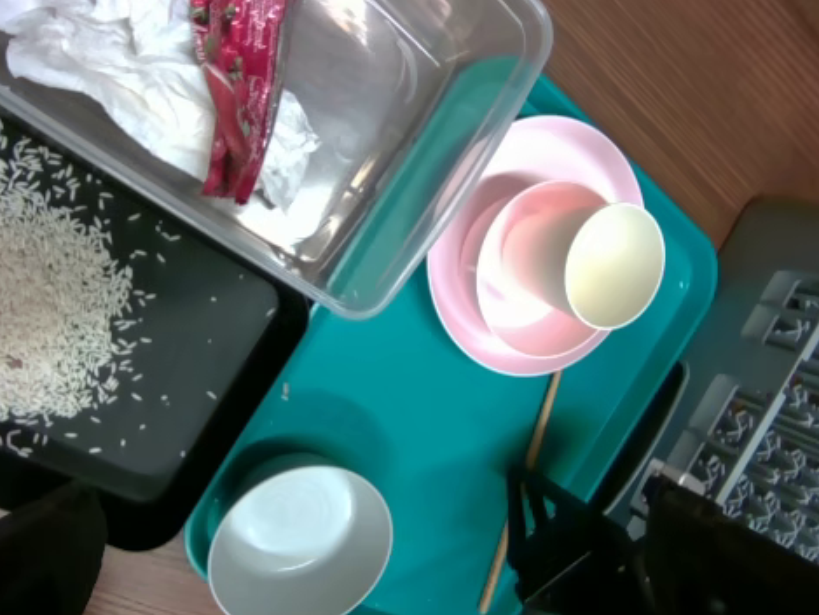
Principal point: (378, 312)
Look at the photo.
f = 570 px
Camera-frame coordinates of the cup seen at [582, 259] (x forward, y right, z up), in mm?
Answer: 335, 121, 32
What would the coordinates of the red wrapper be in the camera's reference frame (x forward, y right, z up), in mm?
Answer: 281, -69, 145
